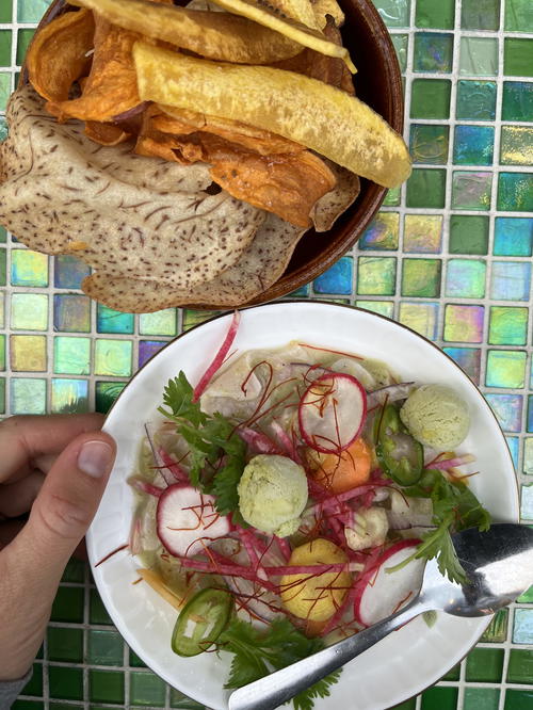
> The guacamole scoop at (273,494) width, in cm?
2.7 centimetres.
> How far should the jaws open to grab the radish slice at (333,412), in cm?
2.8 centimetres.
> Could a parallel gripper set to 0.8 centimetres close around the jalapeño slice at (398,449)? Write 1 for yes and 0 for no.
0
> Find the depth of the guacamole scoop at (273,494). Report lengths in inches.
14.5 inches.
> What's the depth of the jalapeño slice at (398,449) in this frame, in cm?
39.2 centimetres.
